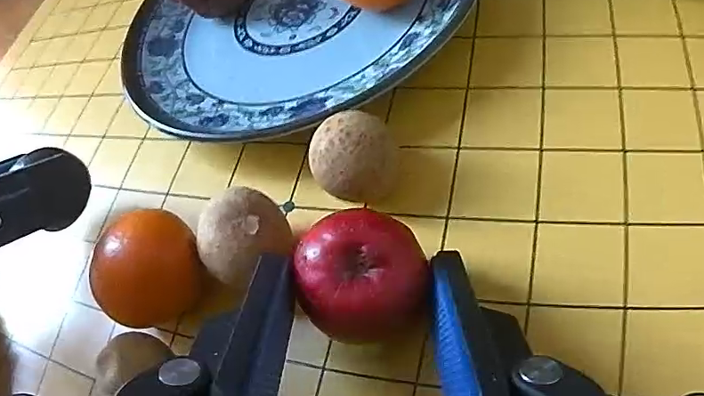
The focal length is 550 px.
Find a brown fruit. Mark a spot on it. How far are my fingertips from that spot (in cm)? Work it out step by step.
Where the fingertips would meet: pixel (368, 277), depth ≈ 12.9 cm
Brown fruit: pixel (243, 232), depth ≈ 13.1 cm
Ahead = object depth - fingertip depth = 13.1 - 12.9 = 0.2 cm
Right of the fingertips ≈ -3.1 cm
Down from the fingertips ≈ -1.0 cm
Straight-line distance = √(ahead² + right² + down²) = √(0.2² + (-3.1)² + (-1.0)²) = 3.3 cm
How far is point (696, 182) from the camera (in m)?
0.126
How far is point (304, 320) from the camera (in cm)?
13.6
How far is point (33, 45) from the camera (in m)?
0.281
